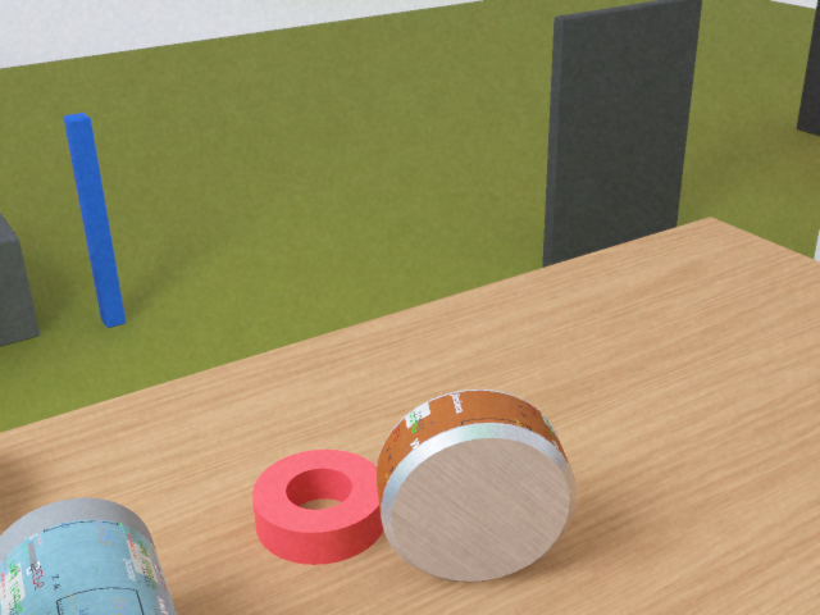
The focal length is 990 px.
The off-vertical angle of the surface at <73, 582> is 90°.
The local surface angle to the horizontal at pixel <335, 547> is 90°.
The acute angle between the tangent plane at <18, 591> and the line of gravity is 55°.
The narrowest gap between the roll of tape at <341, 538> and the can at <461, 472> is 0.9 centimeters.
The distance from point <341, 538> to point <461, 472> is 7.7 centimeters.
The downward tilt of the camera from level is 27°.
